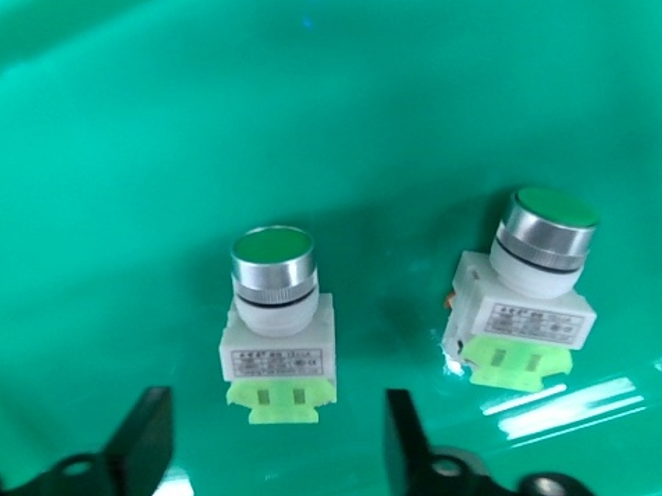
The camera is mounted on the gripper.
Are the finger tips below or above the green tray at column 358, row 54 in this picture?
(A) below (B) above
A
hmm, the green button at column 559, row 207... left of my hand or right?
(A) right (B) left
A
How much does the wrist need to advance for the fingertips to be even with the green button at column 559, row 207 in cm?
0.8 cm
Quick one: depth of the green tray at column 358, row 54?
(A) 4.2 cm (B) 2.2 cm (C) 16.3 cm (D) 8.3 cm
C
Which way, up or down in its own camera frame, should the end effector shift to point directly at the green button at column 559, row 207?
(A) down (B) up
B
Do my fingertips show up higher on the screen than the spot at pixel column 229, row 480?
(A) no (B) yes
B
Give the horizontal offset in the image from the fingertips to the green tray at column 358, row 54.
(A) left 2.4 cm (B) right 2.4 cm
B
